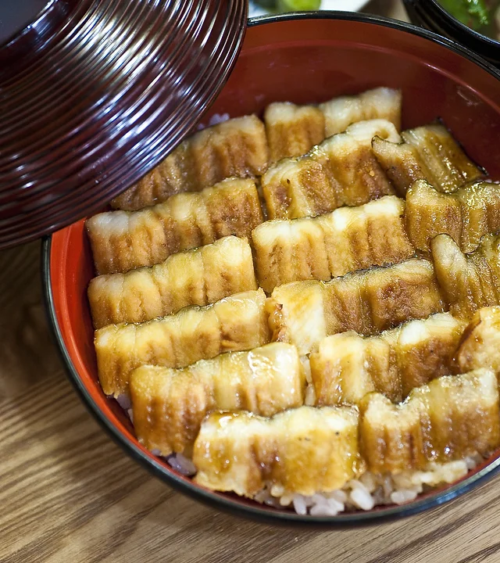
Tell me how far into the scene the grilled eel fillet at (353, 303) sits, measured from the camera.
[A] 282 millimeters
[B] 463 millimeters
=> A
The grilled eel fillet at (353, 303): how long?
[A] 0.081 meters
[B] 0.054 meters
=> B
